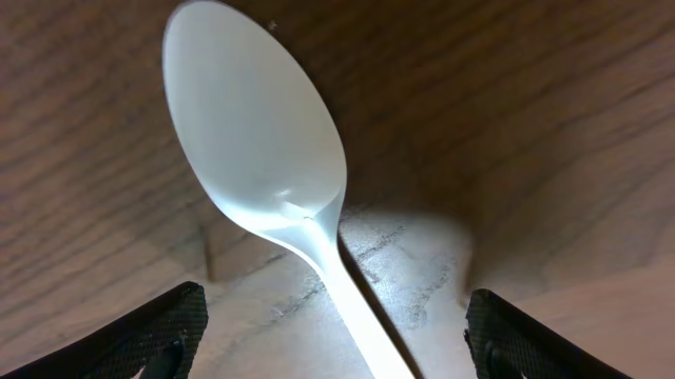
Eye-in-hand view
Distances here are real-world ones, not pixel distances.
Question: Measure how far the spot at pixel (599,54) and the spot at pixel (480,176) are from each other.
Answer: around 1.4 in

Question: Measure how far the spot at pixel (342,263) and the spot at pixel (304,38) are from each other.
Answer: around 2.4 in

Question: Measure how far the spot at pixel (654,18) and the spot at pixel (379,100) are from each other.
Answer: around 2.3 in

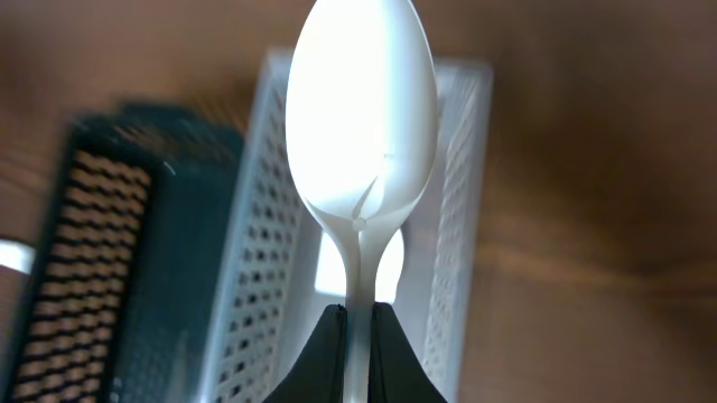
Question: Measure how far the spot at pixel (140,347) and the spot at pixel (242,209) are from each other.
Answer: around 6.9 in

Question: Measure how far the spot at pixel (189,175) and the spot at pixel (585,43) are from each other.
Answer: around 12.9 in

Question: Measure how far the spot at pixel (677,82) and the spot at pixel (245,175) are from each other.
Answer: around 12.0 in

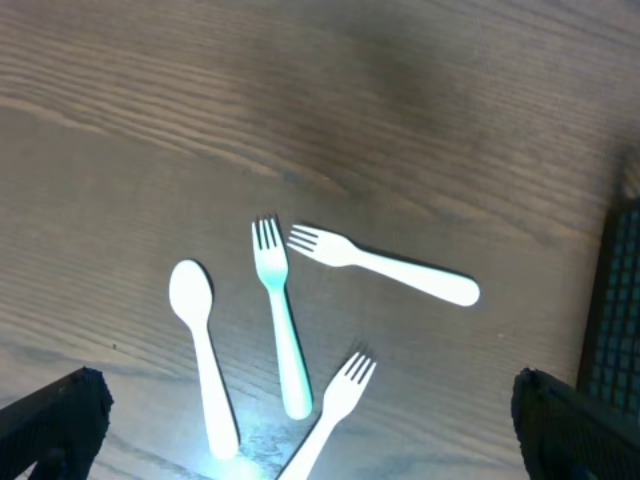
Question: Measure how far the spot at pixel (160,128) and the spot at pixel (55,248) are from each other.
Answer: around 5.3 in

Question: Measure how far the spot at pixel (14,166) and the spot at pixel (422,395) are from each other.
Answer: around 15.6 in

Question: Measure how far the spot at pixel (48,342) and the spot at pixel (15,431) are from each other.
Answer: around 13.1 in

